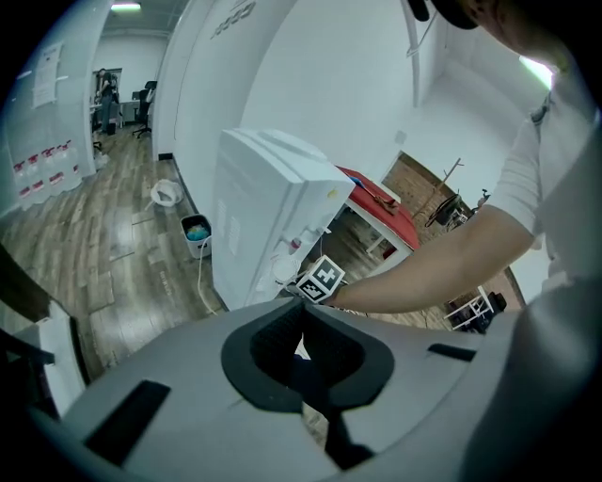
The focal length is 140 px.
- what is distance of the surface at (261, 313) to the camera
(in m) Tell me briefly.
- The surface at (261, 313) sits about 0.081 meters away.
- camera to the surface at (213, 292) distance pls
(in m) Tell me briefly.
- Its depth is about 0.745 meters.
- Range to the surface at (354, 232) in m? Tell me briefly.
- The camera is 2.047 meters from the surface at (354, 232).
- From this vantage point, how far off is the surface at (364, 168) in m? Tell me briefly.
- Roughly 1.737 meters.
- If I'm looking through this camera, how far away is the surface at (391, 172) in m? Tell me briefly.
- 2.114 meters, roughly.
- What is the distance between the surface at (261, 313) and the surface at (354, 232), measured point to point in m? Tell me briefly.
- Roughly 2.133 meters.
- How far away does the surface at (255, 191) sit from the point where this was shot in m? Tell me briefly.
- Somewhere near 0.242 meters.
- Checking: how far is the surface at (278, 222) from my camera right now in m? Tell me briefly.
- Depth: 0.239 meters.
